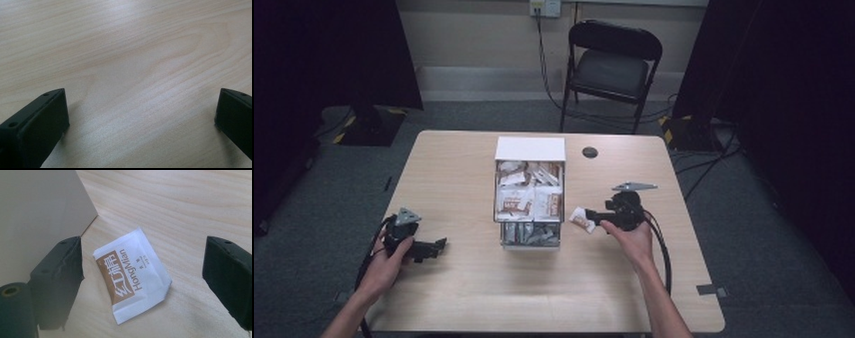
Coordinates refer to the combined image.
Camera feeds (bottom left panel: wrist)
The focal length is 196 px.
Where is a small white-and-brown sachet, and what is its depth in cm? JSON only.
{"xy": [131, 274], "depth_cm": 16.1}
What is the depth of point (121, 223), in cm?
19.2
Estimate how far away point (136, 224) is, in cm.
18.8
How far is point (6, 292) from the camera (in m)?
0.065
